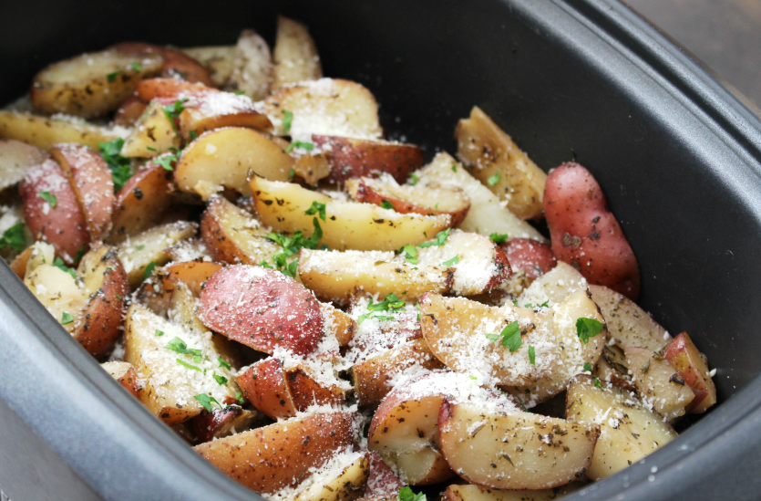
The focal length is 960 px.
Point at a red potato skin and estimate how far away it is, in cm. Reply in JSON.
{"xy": [588, 230], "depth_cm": 33.1}
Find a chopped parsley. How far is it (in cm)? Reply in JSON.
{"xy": [116, 161], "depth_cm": 36.1}
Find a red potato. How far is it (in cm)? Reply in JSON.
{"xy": [281, 450], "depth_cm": 27.5}
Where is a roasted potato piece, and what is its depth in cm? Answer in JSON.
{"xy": [342, 219], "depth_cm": 32.4}
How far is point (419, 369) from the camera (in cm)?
29.4
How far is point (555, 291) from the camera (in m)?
0.321
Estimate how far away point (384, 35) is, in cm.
39.5
